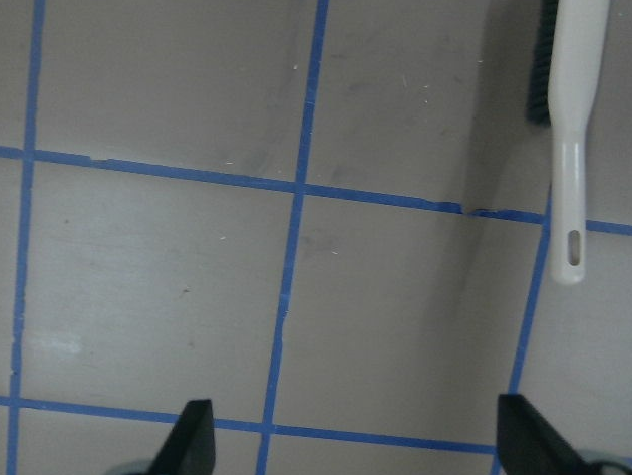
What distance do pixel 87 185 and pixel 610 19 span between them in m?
0.494

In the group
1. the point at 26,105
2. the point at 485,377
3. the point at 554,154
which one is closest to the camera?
the point at 554,154

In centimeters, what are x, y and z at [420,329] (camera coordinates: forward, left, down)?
(45.3, -10.2, 9.0)

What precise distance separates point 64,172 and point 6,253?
95 mm

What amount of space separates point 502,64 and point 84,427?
524 millimetres

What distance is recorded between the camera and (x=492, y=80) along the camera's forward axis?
16.57 inches

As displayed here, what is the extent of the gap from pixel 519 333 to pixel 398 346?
12.0 cm

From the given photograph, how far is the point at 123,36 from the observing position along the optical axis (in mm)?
405

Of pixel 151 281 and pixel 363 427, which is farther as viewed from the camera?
pixel 363 427

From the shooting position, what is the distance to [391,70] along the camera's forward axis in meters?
0.417

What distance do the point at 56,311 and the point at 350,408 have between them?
0.297 meters

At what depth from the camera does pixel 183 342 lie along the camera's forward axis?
0.446m

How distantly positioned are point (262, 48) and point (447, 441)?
41.9 cm

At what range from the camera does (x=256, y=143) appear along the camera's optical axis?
42.2 centimetres

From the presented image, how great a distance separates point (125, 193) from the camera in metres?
0.424

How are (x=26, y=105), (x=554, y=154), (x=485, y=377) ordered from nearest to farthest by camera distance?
(x=554, y=154) < (x=26, y=105) < (x=485, y=377)

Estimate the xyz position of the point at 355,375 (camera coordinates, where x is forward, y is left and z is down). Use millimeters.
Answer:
(457, -39, 135)

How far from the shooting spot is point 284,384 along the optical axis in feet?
1.496

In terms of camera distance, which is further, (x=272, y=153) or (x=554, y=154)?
(x=272, y=153)

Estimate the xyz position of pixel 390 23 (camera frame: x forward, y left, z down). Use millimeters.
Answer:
(411, -66, -188)

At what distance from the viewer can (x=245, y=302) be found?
443 millimetres

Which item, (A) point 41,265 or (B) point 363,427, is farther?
(B) point 363,427

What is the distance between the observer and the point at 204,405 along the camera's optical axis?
0.462 feet
